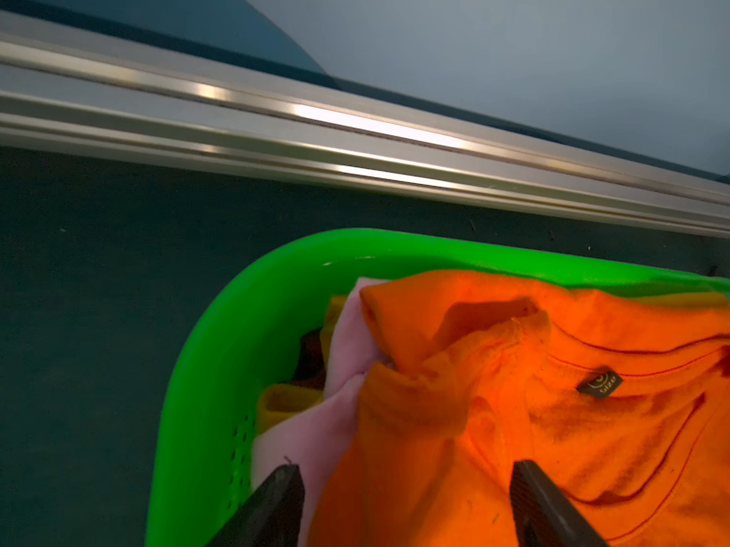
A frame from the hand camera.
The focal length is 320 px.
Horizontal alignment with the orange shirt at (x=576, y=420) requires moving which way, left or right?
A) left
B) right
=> B
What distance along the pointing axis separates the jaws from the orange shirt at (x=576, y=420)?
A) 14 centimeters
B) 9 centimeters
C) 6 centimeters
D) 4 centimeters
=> C
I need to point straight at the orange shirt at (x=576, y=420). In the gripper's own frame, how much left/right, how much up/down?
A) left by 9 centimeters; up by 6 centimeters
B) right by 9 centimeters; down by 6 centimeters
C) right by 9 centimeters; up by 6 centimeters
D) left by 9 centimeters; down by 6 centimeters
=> B
